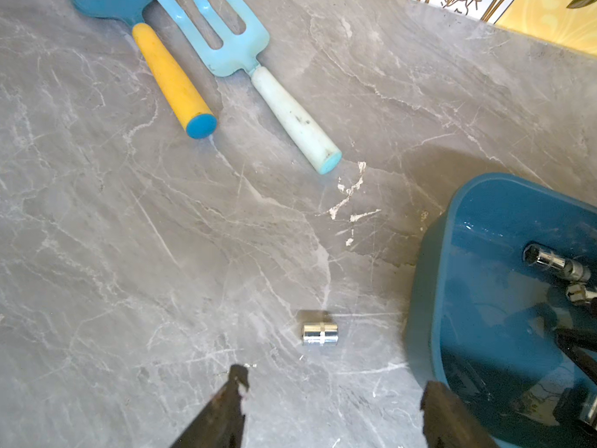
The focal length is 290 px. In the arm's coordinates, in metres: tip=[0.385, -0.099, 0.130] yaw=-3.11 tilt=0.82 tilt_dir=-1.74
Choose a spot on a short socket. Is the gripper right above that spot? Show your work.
Short socket: pixel (319, 333)
Spot straight below the gripper: (294, 367)
Error right in the image ~ 0.017 m
Error up in the image ~ 0.021 m
Image right, in the arm's axes = (cos(yaw), sin(yaw)) = (cos(-3.11), sin(-3.11)) = (-1.000, -0.032)
Image up, in the arm's axes = (-sin(yaw), cos(yaw)) = (0.032, -1.000)
Move = error right * image right + error up * image up = 0.017 * (-1.000, -0.032) + 0.021 * (0.032, -1.000) = (-0.016, -0.022) m
New position = tip + move = (0.385, -0.099) + (-0.016, -0.022) = (0.369, -0.121) m
Length of the move = sqrt((-0.016)**2 + (-0.022)**2) = 0.027 m
Lined up (within 0.02 m)? 0.027 >= 0.02, so no
